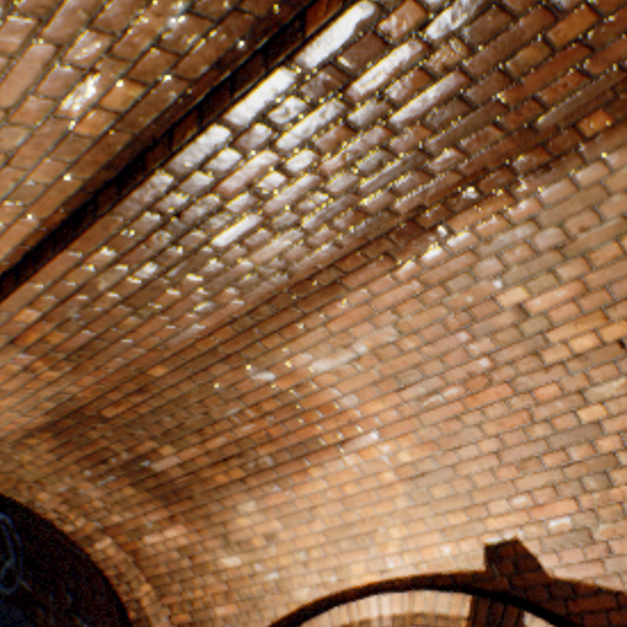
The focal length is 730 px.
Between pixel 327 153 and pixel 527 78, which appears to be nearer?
pixel 527 78

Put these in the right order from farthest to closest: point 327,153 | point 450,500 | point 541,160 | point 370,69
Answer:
1. point 450,500
2. point 541,160
3. point 327,153
4. point 370,69

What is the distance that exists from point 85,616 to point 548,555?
562 centimetres

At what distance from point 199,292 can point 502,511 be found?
2000 millimetres

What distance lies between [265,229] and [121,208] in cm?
49

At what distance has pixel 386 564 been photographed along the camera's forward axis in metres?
4.54

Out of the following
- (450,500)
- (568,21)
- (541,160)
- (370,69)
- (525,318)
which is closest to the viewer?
(568,21)

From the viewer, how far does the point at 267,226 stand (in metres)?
2.86

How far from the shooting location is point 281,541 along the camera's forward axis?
510cm

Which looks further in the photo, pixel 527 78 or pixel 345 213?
pixel 345 213

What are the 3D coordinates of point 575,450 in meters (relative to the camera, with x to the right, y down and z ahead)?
(1.34, 0.70, 3.48)

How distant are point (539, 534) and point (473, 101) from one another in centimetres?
250

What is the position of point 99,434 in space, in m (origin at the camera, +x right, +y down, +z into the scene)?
(-1.36, 0.83, 5.13)

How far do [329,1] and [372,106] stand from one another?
34 centimetres

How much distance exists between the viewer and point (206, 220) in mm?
2809

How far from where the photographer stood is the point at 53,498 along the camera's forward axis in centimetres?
610

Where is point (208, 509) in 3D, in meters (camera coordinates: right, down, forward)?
(-0.72, 1.44, 5.37)

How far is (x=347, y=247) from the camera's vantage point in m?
3.21

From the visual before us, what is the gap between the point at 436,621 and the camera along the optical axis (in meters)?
4.11

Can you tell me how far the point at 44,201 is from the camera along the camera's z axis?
2839 millimetres

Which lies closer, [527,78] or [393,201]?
[527,78]

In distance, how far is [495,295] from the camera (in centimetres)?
323

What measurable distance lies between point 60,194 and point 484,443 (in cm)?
228
